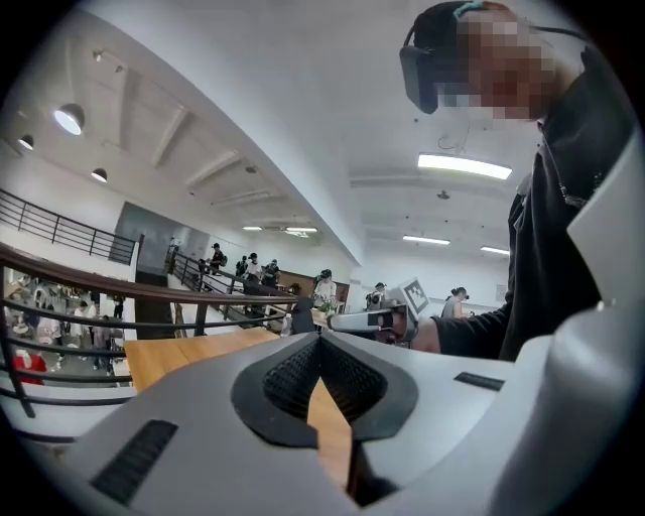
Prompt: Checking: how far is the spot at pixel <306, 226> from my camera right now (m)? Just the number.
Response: 4.546

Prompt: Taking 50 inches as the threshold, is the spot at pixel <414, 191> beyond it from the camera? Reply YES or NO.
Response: YES

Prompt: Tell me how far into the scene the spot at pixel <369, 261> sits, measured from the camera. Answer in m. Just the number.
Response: 4.295

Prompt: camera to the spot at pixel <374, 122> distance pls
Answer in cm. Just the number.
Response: 147.2

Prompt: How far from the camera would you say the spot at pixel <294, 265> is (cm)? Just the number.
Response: 499.8

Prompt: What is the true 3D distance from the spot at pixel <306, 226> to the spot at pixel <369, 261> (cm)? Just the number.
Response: 213.6

